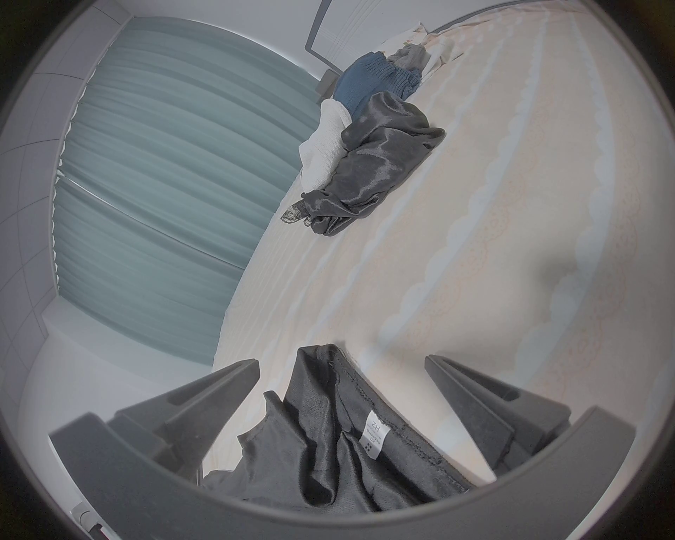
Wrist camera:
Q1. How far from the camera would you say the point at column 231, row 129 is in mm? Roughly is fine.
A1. About 1027mm.

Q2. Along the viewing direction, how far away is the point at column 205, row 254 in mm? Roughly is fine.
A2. About 1396mm.

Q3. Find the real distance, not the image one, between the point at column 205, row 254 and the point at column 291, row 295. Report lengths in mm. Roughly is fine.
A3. About 1550mm.

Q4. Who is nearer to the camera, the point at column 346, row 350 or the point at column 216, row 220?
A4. The point at column 346, row 350.

